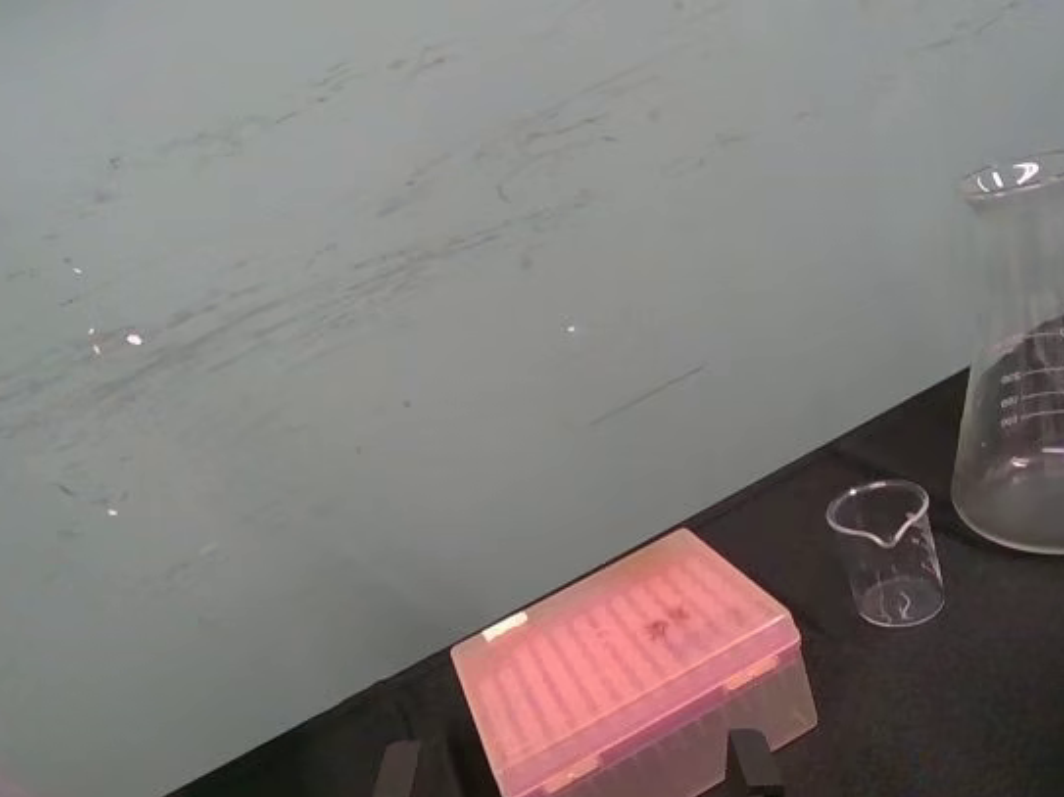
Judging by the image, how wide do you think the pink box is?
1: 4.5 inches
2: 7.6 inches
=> 1
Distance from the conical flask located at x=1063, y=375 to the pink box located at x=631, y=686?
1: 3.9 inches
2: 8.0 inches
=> 2
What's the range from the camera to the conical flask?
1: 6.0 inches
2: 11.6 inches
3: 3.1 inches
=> 2
